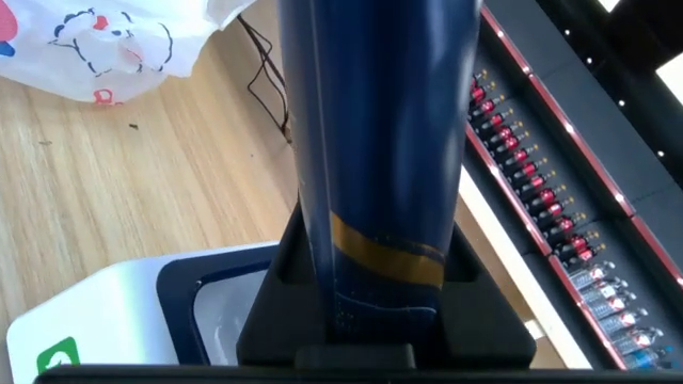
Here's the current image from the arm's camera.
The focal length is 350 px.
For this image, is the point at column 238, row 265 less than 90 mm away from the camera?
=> nope
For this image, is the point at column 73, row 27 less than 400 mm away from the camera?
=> yep
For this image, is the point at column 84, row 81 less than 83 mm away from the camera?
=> nope
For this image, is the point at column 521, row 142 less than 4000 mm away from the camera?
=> yep
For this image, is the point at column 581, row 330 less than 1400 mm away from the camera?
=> nope
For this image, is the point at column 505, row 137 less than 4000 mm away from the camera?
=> yep
